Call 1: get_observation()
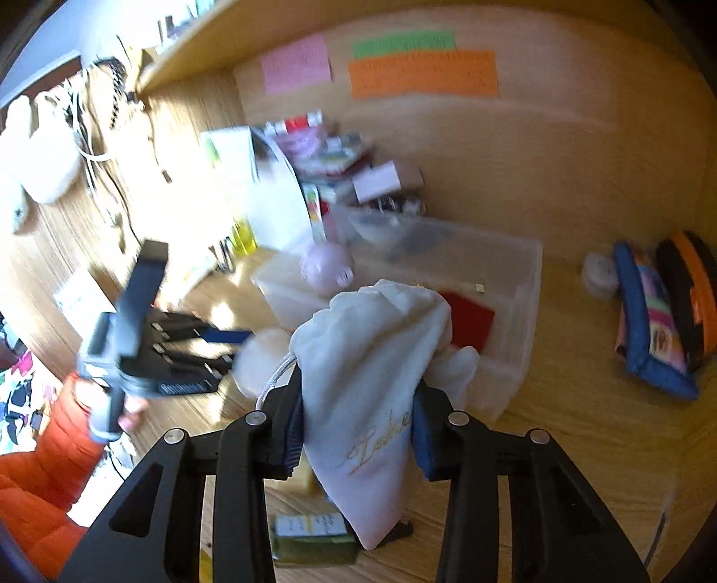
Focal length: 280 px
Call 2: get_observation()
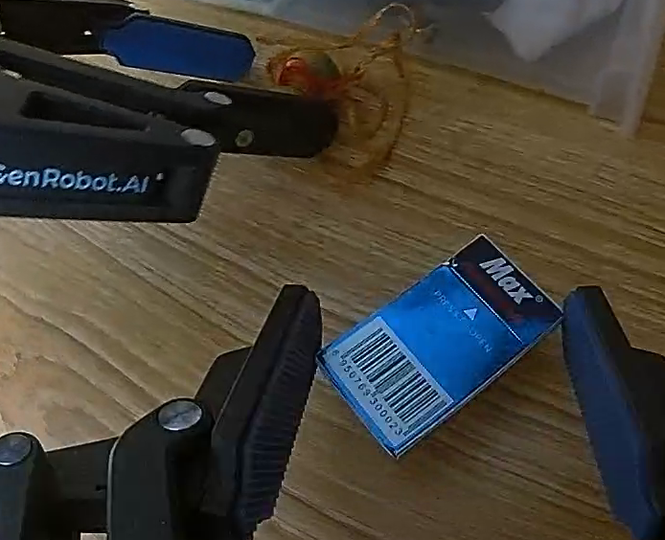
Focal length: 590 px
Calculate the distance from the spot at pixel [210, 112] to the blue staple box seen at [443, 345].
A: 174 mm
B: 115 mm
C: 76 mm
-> C
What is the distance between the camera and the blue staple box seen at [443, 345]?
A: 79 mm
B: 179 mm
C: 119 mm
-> C
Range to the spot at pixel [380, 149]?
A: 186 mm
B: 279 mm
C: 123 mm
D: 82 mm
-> A
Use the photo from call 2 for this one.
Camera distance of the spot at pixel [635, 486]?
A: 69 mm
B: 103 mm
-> A
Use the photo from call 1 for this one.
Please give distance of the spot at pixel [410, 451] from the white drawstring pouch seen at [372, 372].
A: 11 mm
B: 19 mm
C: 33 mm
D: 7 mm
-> C
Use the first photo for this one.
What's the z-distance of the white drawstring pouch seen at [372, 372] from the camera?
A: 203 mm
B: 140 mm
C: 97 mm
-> C
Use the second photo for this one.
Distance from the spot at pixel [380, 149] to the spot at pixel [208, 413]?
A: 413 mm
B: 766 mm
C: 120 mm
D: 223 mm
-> C
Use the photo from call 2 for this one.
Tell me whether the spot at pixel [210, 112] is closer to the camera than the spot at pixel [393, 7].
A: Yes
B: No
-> A
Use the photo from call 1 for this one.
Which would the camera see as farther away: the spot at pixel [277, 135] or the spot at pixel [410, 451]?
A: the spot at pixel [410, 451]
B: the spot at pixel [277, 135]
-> B
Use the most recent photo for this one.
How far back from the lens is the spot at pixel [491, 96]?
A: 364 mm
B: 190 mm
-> B
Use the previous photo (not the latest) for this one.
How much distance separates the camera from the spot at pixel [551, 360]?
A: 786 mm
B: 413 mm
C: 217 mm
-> C
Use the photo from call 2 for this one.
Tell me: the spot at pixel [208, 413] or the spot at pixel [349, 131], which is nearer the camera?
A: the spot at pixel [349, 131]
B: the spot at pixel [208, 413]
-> B
